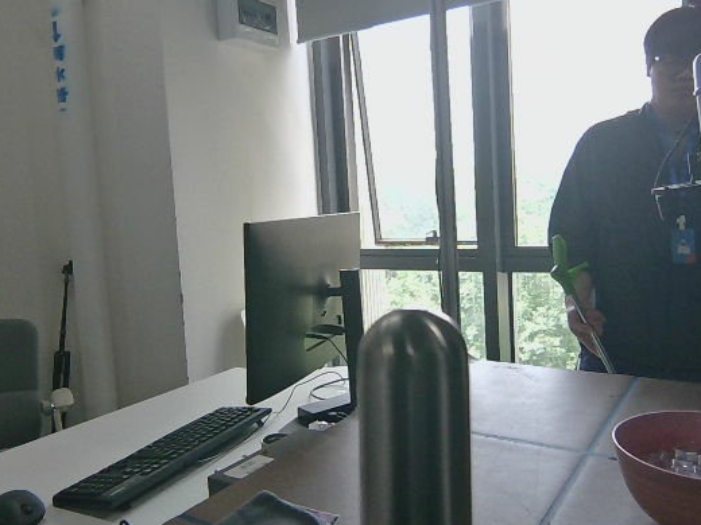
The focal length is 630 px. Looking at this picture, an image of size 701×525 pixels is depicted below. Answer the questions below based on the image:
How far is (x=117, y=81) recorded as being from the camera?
242.6 centimetres

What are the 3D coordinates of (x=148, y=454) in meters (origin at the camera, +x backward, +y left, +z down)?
(-1.176, 0.371, 0.354)

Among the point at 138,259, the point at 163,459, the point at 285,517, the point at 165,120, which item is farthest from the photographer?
the point at 138,259

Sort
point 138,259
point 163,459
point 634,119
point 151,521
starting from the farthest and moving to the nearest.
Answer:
point 138,259, point 634,119, point 163,459, point 151,521

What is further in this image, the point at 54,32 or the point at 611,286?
the point at 54,32

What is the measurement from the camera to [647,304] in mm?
1430

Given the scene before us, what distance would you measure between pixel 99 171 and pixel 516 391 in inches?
78.49

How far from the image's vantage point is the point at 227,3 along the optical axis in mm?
2544

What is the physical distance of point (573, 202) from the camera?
5.030 ft

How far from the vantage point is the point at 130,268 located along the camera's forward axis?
2.533m

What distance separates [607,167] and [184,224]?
156.7 centimetres

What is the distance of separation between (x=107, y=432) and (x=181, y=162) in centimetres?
128.2

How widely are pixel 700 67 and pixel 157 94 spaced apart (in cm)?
201.9

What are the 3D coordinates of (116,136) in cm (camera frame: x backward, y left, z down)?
(-247.1, 91.2, -49.3)

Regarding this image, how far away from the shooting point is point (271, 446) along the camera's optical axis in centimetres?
107.9

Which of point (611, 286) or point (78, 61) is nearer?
point (611, 286)

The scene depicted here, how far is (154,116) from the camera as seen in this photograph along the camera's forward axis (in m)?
2.365

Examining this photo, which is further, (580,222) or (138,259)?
(138,259)

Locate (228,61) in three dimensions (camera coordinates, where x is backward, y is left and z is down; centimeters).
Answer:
(-262.4, 50.9, -84.3)

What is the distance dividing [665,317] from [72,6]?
2310 mm

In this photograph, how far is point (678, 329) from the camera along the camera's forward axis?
55.03 inches

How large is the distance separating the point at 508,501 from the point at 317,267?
654 mm

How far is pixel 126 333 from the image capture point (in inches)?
102.17
